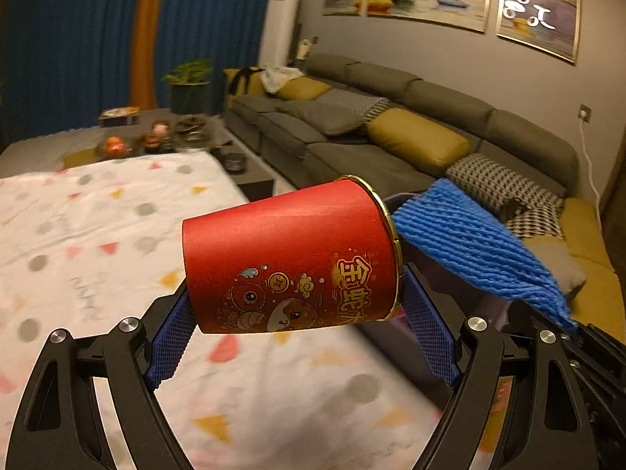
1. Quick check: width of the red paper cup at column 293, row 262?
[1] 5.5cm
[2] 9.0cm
1
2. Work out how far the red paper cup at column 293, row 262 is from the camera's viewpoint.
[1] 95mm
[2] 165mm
1
